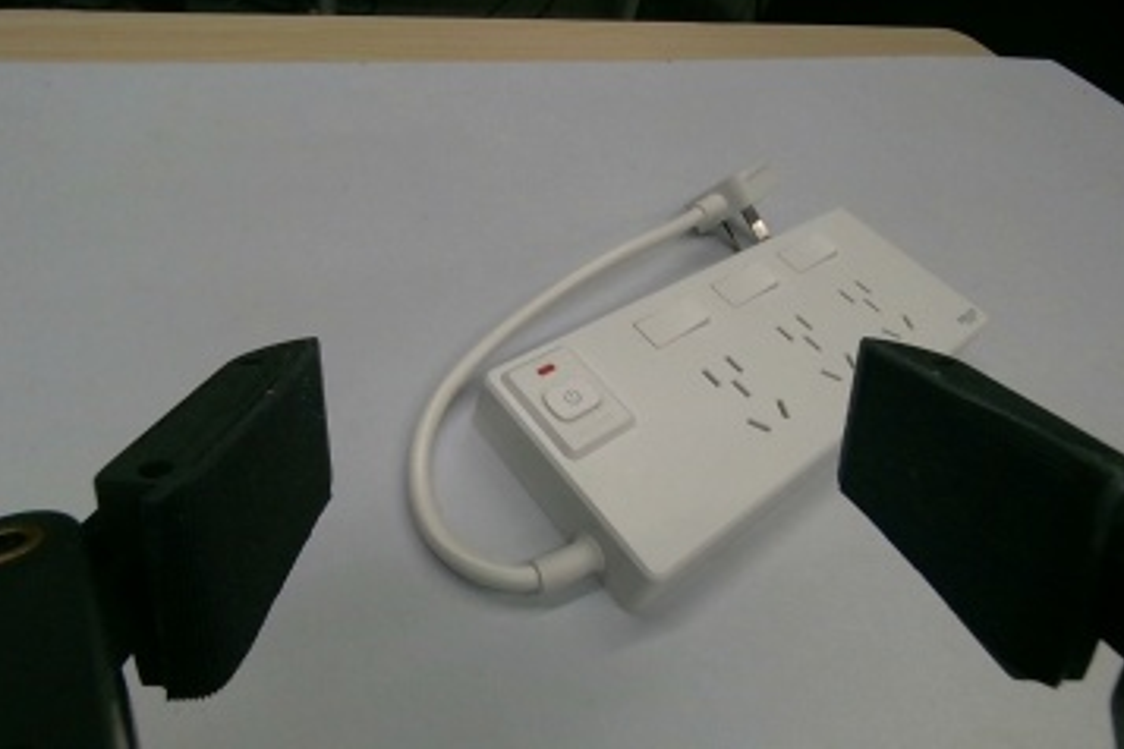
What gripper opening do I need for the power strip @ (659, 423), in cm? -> About 8.5 cm
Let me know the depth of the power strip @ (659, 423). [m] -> About 0.223 m
